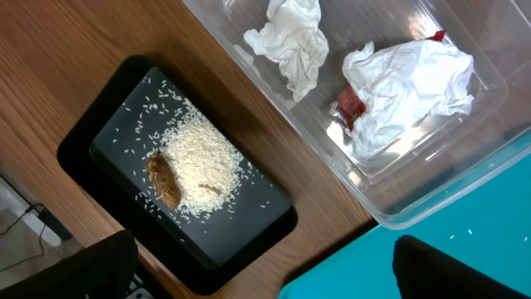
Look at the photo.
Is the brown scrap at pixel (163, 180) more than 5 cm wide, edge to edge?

No

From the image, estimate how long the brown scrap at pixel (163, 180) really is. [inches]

2.9 in.

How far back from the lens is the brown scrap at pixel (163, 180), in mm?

Its depth is about 344 mm.

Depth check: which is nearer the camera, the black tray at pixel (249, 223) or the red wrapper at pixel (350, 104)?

The red wrapper.

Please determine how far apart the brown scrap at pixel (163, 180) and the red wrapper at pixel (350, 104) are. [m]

approx 0.244 m

